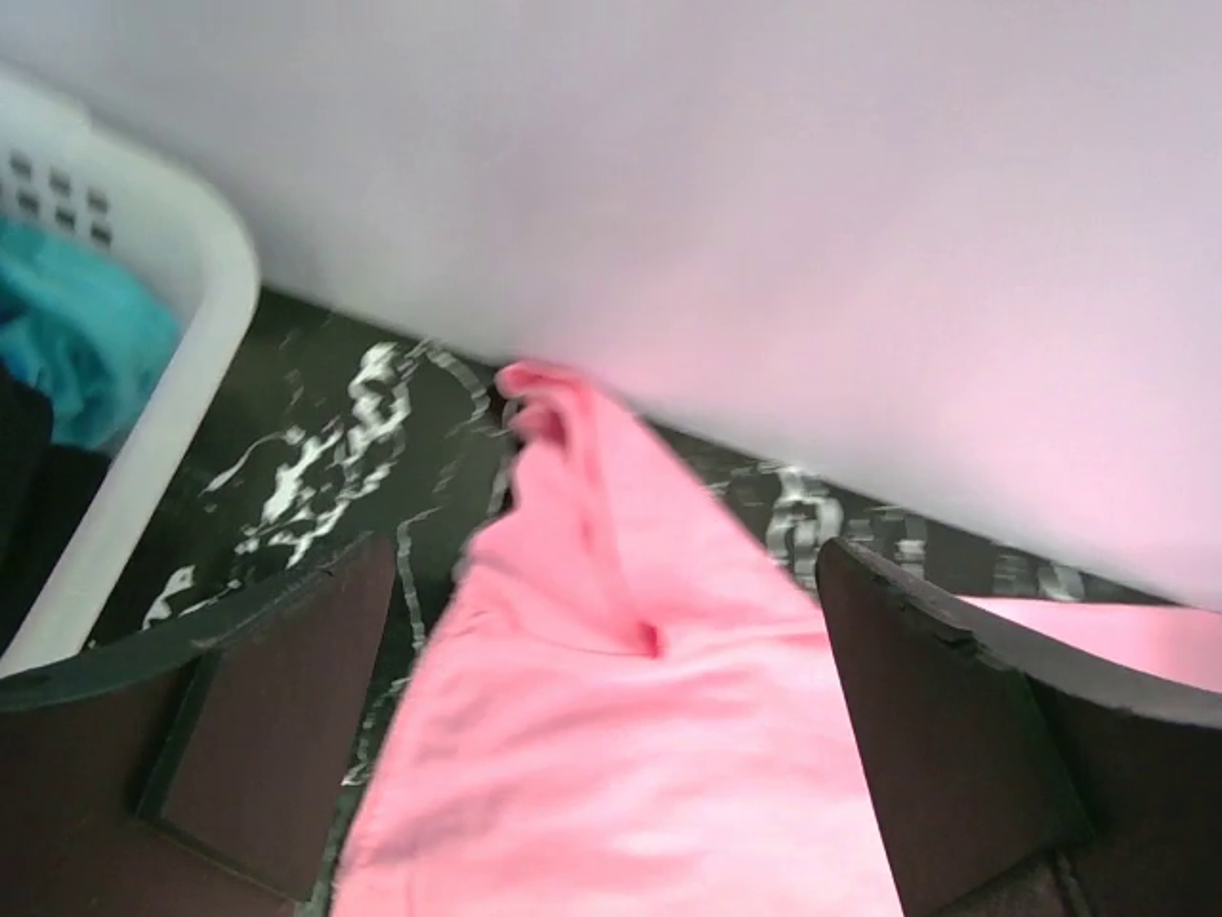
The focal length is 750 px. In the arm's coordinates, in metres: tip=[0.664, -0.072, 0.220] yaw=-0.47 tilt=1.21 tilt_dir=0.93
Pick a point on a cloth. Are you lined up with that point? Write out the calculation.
Cloth: at (621, 736)
Where the gripper would land if lowered straight down: (411, 634)
Offset right in the image ≈ 0.099 m
Offset up in the image ≈ -0.042 m
Image right, in the arm's axes = (cos(yaw), sin(yaw)) = (cos(-0.47), sin(-0.47)) = (0.892, -0.453)
Image up, in the arm's axes = (-sin(yaw), cos(yaw)) = (0.453, 0.892)
Move = offset right × image right + offset up × image up = 0.099 × (0.892, -0.453) + (-0.042) × (0.453, 0.892) = (0.069, -0.082) m
Target = tip + move = (0.664, -0.072) + (0.069, -0.082) = (0.733, -0.154) m
Length of the move = √(0.069² + (-0.082)²) = 0.107 m
Lined up (within 0.02 m)? 0.107 ≥ 0.02, so no
